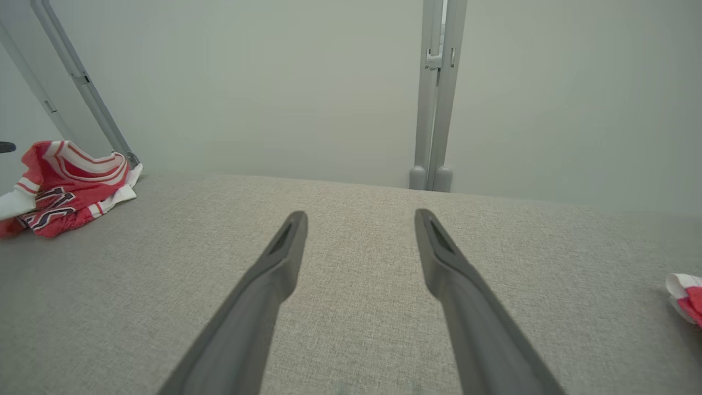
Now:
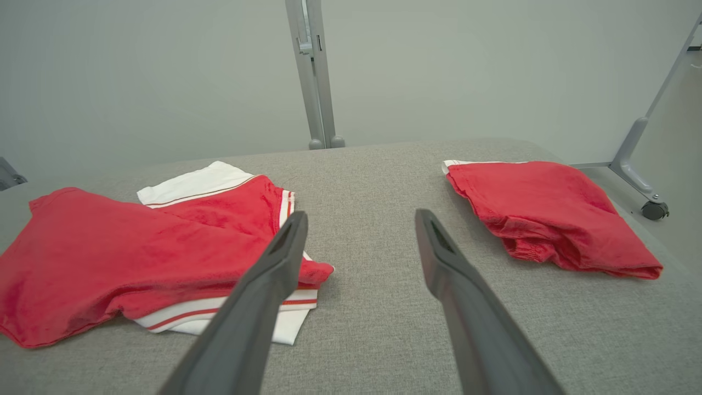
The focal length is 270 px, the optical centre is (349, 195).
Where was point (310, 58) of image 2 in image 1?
[437, 71]
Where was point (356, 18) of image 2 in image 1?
[508, 29]
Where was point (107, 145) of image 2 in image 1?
[209, 138]
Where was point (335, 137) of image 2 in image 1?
[443, 167]
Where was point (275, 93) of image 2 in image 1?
[385, 109]
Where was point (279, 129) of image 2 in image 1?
[380, 149]
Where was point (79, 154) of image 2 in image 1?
[183, 142]
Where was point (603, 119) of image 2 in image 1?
out of view
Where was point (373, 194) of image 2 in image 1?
[547, 305]
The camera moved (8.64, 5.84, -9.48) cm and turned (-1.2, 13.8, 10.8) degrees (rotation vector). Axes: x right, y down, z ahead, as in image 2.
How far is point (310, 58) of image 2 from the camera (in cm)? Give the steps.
Match in image 1: (437, 71)
Lens distortion: small
Without the rotation = (437, 71) rotated by (1.2, -13.8, -10.8) degrees = (346, 61)
Disparity in x = 346 - 310 = 36 px
Pixels from centre = 346 - 349 = -3 px
Depth = (focal length * move right - pixels from centre * move ahead) / disparity = (270 * 8.64 - (-3) * (-9.48)) / 36 = (2332.8 - 28.44) / 36 = 2304.36 / 36 = 64.0 cm
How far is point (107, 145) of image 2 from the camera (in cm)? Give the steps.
Match in image 1: (209, 138)
Lens distortion: too large to triangulate
Depth by eye ≈ 73.7 cm
